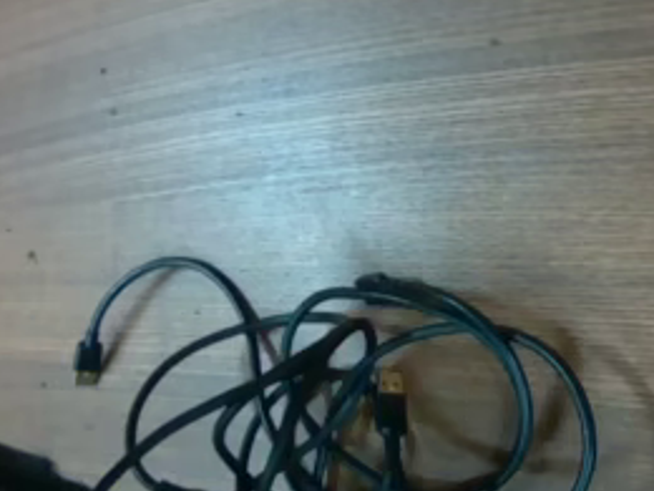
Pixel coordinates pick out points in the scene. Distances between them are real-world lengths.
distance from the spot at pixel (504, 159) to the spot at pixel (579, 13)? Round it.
They're about 7 centimetres apart.
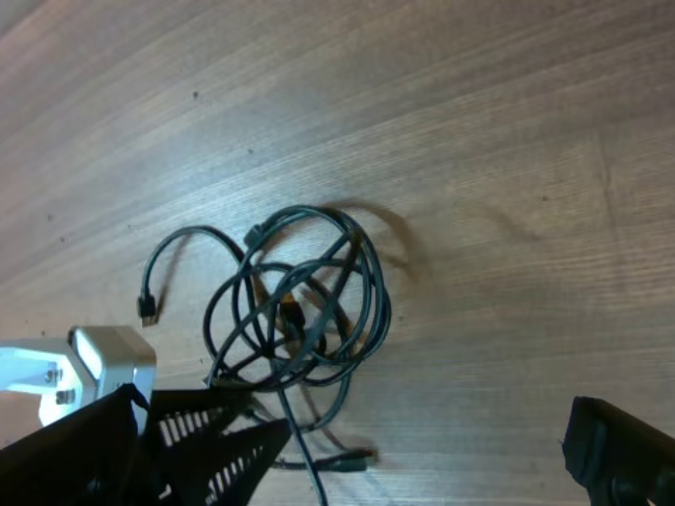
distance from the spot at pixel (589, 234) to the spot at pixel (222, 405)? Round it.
They're about 25 centimetres apart.
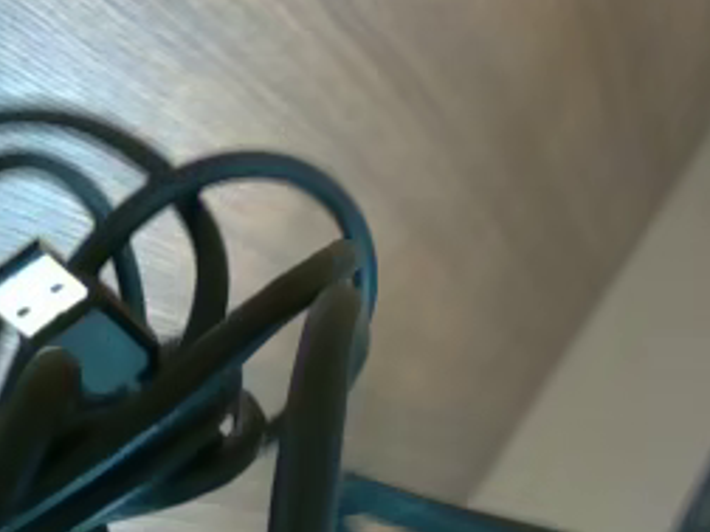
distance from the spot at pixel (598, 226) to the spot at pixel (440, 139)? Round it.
They're about 33 centimetres apart.
